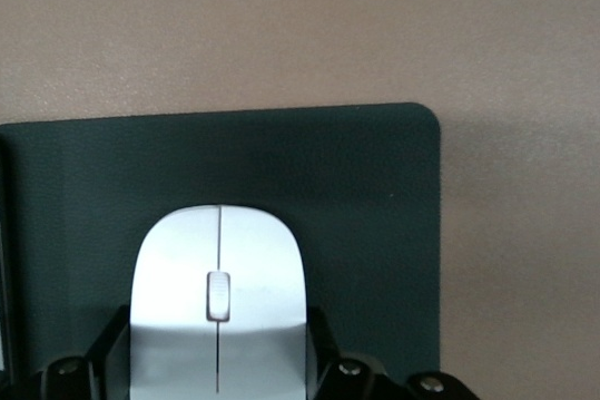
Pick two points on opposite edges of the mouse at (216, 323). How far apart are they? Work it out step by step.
True size ≈ 5.7 cm
Edges: (130, 323), (305, 323)
Size in pixels = 305 - 130 = 175 px
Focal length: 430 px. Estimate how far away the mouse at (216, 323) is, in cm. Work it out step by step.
Depth = focal length × true size / size in pixels = 430 × 5.7 / 175 = 14.0 cm
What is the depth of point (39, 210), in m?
0.15
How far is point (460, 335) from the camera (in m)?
0.16
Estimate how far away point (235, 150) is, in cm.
15.3
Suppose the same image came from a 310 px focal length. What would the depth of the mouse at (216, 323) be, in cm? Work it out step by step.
Depth = focal length × true size / size in pixels = 310 × 5.7 / 175 = 10.1 cm
